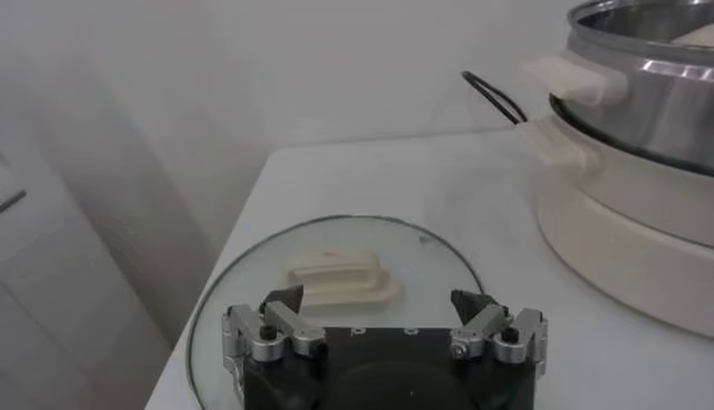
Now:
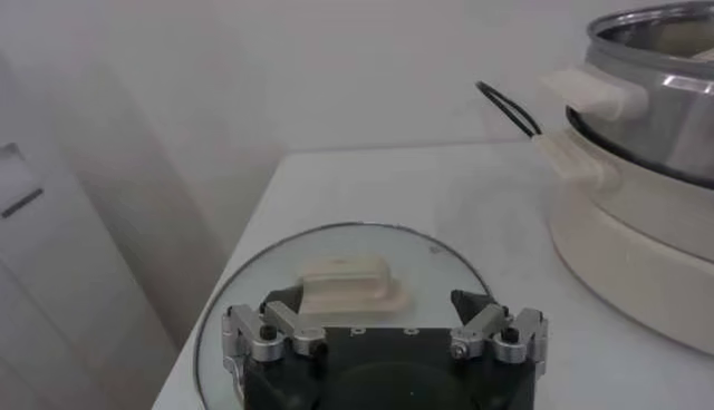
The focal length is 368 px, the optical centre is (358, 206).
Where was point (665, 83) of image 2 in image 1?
[644, 67]
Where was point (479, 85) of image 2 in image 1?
[465, 74]
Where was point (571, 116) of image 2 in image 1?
[555, 103]
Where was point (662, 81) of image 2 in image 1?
[641, 66]
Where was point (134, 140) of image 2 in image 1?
[119, 139]
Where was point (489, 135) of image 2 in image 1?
[476, 124]
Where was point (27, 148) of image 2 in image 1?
[7, 150]
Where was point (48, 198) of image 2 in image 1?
[31, 201]
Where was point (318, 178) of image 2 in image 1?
[307, 172]
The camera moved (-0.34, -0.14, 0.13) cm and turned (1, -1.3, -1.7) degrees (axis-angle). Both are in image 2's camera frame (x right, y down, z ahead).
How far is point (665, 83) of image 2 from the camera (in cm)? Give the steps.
In image 1: (644, 67)
Lens distortion: small
With the camera's turn undone = (644, 67) rotated by (-1, 1.3, 1.7) degrees = (660, 81)
Parallax in x = 660 - 665 = -5 px, too small to triangulate
Depth ≈ 24.5 cm
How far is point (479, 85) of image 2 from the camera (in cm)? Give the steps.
In image 1: (465, 74)
Lens distortion: small
With the camera's turn undone = (465, 74) rotated by (-1, 1.3, 1.7) degrees = (477, 84)
Parallax in x = 477 - 479 = -2 px, too small to triangulate
Depth ≈ 56.6 cm
